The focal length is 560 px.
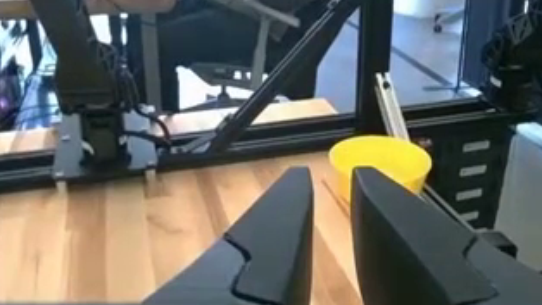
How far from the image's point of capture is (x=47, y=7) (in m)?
0.520

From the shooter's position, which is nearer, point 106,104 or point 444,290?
point 444,290

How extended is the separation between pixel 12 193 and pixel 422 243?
2.344 ft

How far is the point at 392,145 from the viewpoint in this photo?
0.710 m

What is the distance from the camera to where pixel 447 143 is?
841 millimetres

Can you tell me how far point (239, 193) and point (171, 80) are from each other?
1.879 m

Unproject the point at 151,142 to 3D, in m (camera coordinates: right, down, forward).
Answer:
(-0.163, -0.016, 0.767)

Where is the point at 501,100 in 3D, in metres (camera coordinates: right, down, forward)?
(0.366, -0.083, 0.873)

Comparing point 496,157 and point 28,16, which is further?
point 28,16

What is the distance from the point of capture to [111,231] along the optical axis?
62.6 centimetres

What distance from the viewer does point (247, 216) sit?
84 millimetres

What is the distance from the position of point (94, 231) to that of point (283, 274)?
0.597 metres

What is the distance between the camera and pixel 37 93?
2.997 meters

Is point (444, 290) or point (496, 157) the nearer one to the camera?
point (444, 290)

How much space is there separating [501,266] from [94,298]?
0.513 meters

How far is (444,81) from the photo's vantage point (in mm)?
3496

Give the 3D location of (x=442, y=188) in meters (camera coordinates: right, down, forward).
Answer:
(0.267, 0.055, 0.870)

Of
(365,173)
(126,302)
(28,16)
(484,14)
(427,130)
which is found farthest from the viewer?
(484,14)

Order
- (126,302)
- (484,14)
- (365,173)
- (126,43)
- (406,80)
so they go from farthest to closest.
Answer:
(406,80), (484,14), (126,43), (126,302), (365,173)

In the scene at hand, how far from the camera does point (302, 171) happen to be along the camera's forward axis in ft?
0.344

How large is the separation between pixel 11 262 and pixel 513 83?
72.9cm

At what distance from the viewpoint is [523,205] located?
7.731 feet
